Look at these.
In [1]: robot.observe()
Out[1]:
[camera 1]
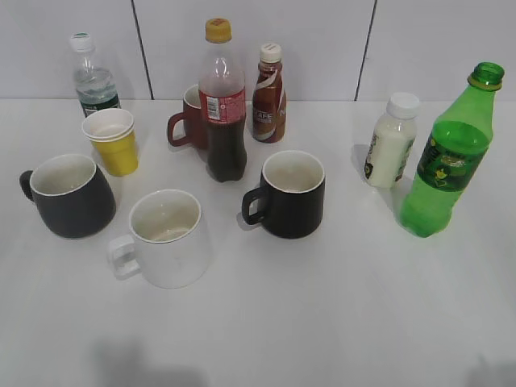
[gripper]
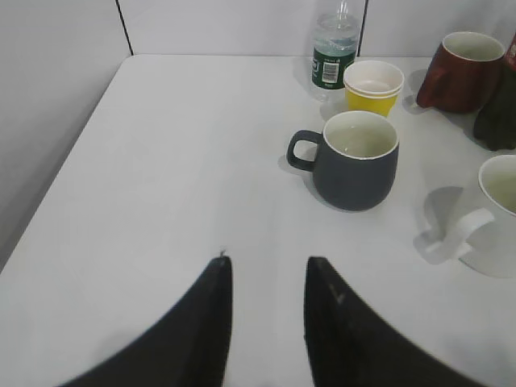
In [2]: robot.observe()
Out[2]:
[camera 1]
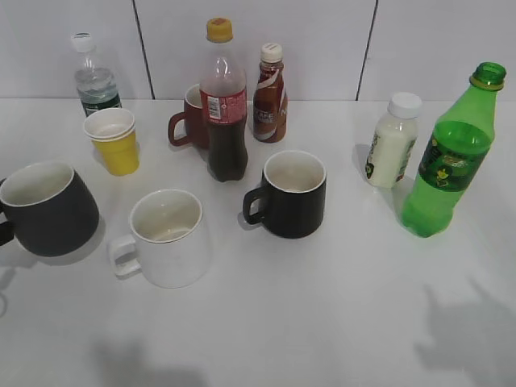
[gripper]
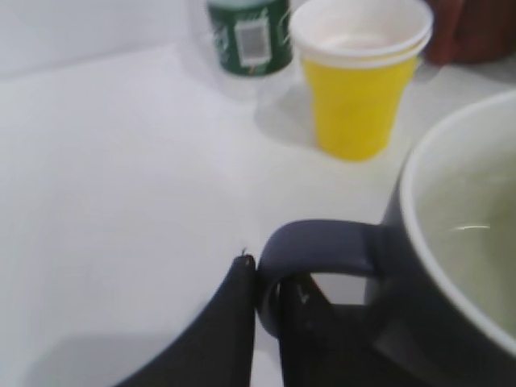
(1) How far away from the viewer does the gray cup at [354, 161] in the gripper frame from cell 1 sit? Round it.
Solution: 38 cm.
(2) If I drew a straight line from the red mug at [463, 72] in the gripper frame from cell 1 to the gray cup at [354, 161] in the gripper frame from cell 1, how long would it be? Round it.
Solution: 25 cm.
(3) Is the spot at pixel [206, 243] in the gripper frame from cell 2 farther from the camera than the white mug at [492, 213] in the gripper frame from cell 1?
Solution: No.
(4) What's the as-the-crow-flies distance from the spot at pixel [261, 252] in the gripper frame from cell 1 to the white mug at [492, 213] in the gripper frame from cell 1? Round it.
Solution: 21 cm.
